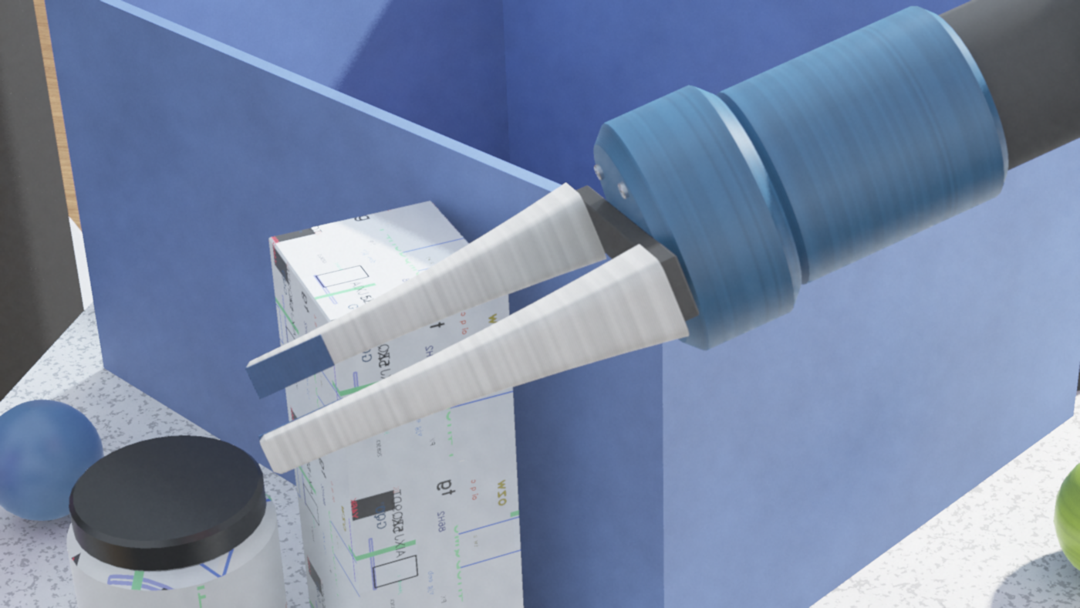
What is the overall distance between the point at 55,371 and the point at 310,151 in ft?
0.943

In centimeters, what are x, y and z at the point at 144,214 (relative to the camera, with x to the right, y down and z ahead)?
(-19.1, -4.3, 101.7)

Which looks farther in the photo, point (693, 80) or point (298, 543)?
point (693, 80)

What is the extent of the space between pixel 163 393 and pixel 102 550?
0.844ft

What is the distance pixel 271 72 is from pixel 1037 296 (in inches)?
14.37

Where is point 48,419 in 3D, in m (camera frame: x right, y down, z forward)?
(-0.226, 0.053, 0.969)

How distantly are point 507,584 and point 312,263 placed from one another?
0.155 m

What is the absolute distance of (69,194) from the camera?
3.354 meters

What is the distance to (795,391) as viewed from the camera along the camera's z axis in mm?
850

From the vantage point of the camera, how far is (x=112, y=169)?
1.024 metres

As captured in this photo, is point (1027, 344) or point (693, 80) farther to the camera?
point (693, 80)

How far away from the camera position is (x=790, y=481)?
34.26 inches

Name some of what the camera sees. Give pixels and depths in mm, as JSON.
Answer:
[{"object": "ball", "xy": [44, 457], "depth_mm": 960}]

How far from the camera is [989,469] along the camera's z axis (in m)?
0.995

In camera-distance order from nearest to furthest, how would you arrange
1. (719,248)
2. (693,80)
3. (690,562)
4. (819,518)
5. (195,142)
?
(719,248)
(690,562)
(819,518)
(195,142)
(693,80)

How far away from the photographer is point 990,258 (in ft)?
3.042

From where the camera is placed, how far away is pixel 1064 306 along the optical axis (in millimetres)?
994

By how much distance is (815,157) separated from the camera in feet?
1.993
